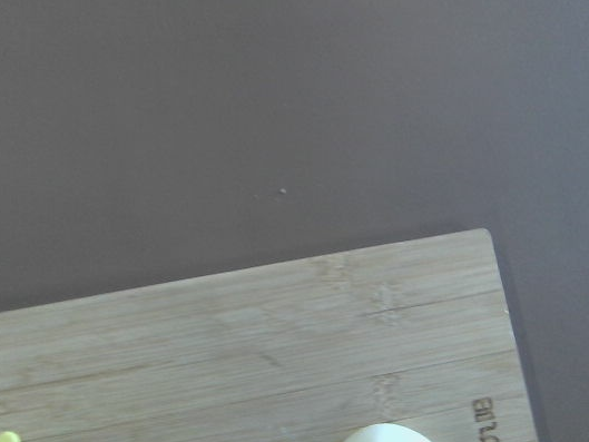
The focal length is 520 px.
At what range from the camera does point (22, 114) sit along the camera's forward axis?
289mm

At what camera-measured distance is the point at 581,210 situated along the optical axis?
305 mm

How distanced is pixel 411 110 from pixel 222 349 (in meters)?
0.173

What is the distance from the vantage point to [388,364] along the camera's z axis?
267 millimetres

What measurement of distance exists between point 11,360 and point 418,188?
233 mm

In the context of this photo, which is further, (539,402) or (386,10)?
(386,10)

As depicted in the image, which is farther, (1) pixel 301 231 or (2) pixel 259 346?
(1) pixel 301 231

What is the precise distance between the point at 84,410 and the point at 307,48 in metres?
0.232

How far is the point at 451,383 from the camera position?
0.269 meters

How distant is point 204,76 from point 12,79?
0.361 feet

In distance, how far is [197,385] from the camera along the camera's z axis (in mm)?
259

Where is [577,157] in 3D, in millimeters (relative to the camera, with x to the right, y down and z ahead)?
(167, -38, 310)

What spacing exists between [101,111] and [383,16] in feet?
0.583

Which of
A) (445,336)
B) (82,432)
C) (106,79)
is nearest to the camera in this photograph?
(82,432)

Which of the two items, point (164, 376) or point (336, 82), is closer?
point (164, 376)

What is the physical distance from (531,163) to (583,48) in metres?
0.084

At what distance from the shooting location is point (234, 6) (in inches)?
12.14

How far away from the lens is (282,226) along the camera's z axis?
290 millimetres

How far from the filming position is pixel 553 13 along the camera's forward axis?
12.75 inches

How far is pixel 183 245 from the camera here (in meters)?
0.284

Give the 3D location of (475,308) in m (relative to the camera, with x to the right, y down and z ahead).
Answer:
(0.095, 0.046, 0.276)

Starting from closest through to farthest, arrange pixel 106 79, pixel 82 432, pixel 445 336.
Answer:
pixel 82 432 < pixel 445 336 < pixel 106 79

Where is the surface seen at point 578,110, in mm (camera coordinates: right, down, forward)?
(171, -66, 315)
